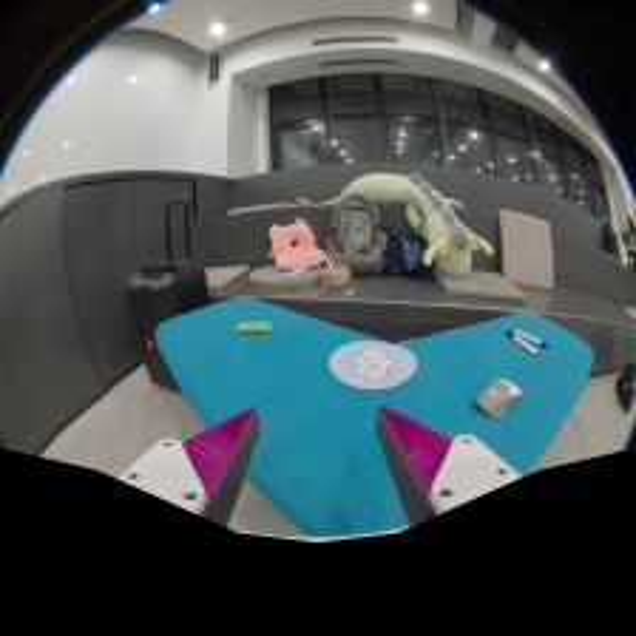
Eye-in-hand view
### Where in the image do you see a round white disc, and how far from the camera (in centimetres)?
column 370, row 364, 53.6 cm

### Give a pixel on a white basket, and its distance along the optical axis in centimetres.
I'd need a view that shows the white basket, and this one doesn't.

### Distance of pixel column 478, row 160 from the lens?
208.7 cm

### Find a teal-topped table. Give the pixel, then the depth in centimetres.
column 285, row 384, 49.2 cm

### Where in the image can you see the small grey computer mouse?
column 498, row 398

